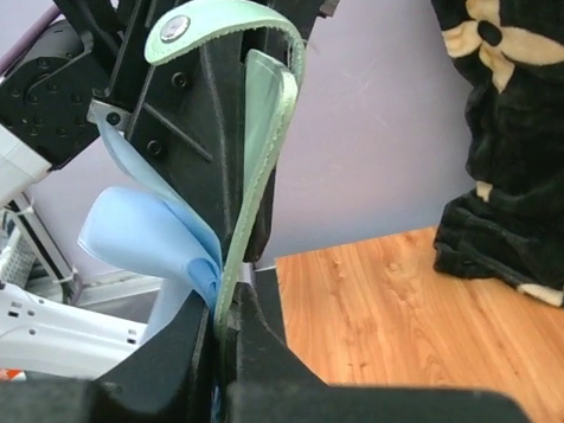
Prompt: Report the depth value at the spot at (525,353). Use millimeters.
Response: 597 millimeters.

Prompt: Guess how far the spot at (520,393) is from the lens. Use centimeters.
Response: 56.1 centimeters.

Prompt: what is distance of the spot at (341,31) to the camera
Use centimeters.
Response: 62.6 centimeters.

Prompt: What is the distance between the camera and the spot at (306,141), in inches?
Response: 28.1 inches.

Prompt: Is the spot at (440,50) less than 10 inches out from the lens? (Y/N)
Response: N.

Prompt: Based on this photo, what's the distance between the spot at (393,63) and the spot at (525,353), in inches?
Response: 15.0 inches.

